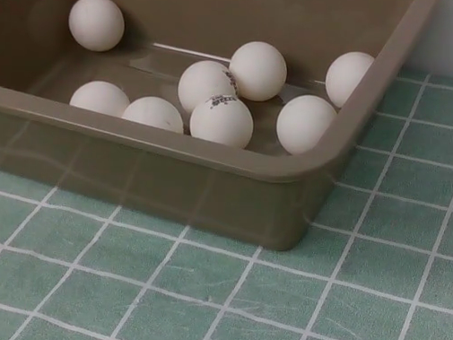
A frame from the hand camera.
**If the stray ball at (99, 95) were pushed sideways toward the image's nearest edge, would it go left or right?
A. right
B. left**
B. left

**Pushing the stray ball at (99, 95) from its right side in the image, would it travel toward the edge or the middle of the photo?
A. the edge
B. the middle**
A. the edge

